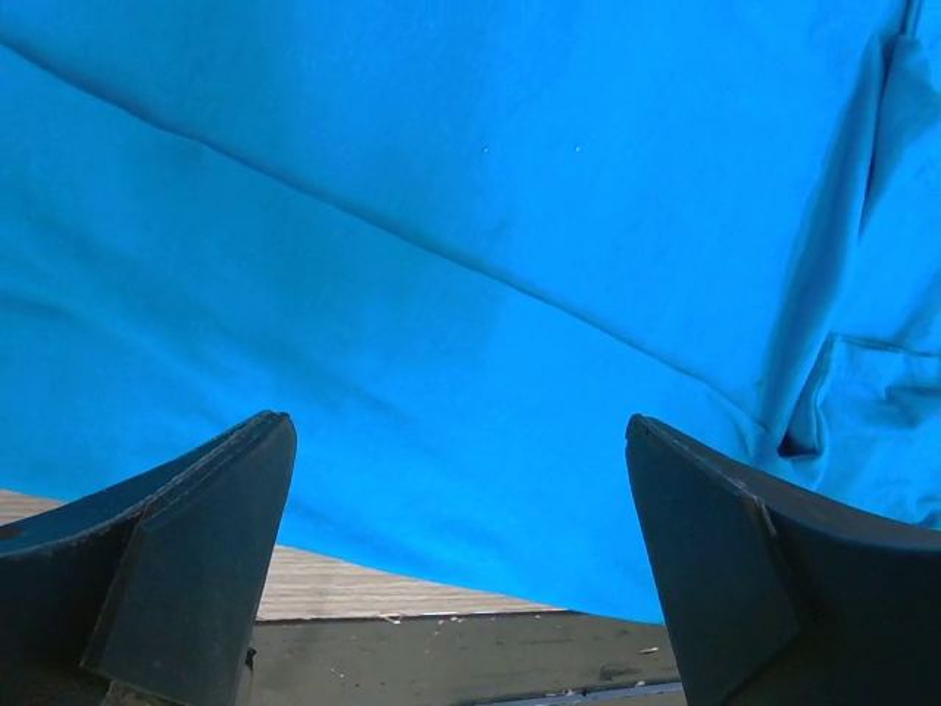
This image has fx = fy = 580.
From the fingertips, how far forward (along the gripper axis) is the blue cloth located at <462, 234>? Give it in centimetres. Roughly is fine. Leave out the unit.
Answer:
9
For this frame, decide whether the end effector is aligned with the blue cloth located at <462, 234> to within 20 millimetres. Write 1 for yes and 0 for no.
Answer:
1
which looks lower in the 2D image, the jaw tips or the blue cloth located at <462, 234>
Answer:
the jaw tips
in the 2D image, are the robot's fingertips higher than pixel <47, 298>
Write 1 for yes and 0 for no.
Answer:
0
